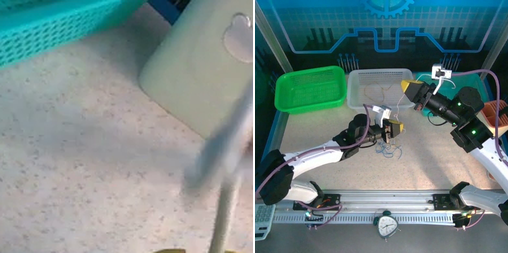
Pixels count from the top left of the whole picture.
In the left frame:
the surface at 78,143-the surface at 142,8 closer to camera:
the surface at 78,143
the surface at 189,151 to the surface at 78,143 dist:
12.2 cm
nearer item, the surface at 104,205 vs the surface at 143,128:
the surface at 104,205
